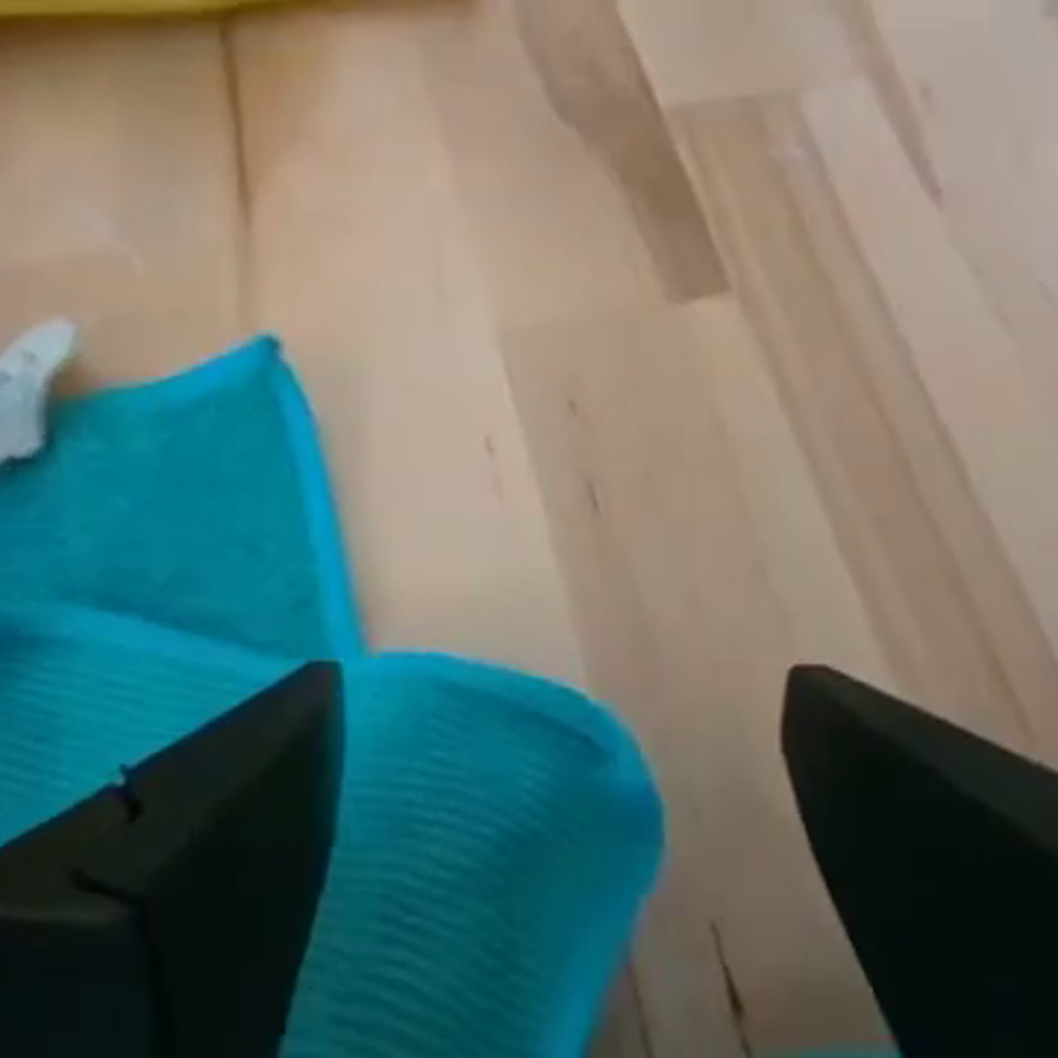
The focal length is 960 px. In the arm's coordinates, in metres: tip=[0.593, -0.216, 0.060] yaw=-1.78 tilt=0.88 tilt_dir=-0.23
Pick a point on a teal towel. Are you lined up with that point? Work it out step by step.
Teal towel: pixel (474, 777)
Where the gripper would land if lowered vertically: (550, 770)
Offset right in the image: about -0.011 m
Offset up in the image: about -0.001 m
Image right, in the arm's axes = (cos(yaw), sin(yaw)) = (cos(-1.78), sin(-1.78)) = (-0.208, -0.978)
Image up, in the arm's axes = (-sin(yaw), cos(yaw)) = (0.978, -0.208)
Move = offset right * image right + offset up * image up = -0.011 * (-0.208, -0.978) + (-0.001) * (0.978, -0.208) = (0.001, 0.011) m
New position = tip + move = (0.593, -0.216) + (0.001, 0.011) = (0.594, -0.205) m
Length of the move = sqrt(0.001^2 + 0.011^2) = 0.011 m
Lined up (within 0.02 m)? 0.011 < 0.02, so yes
